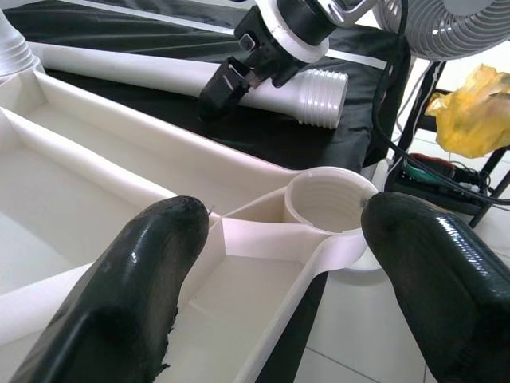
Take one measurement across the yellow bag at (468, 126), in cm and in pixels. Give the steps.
True span ≈ 20.5 cm
Edge pixels: (468, 74), (468, 158)
Span in pixels = 158 - 74 = 84 px
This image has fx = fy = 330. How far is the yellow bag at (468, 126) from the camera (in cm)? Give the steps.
Distance from the camera = focal length * true span / span in pixels = 330 * 20.5 / 84 = 80.5 cm
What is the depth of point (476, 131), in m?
0.772
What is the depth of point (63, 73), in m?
0.405
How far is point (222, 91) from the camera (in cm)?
28.1
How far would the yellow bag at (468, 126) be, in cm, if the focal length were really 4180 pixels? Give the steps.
Distance from the camera = focal length * true span / span in pixels = 4180 * 20.5 / 84 = 1020.1 cm
